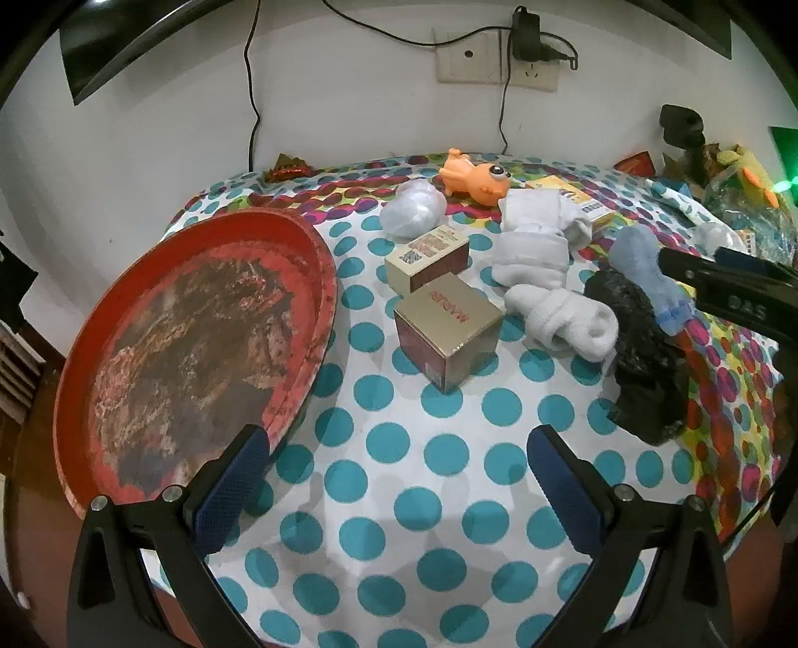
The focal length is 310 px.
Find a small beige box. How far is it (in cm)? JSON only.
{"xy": [439, 252], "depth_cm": 21.2}
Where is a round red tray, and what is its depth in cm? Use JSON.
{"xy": [209, 338], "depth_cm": 22.6}
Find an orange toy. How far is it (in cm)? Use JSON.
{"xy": [486, 181], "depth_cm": 26.0}
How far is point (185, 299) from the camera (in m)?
0.26
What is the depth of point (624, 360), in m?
0.14
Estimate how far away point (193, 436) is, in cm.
17.4
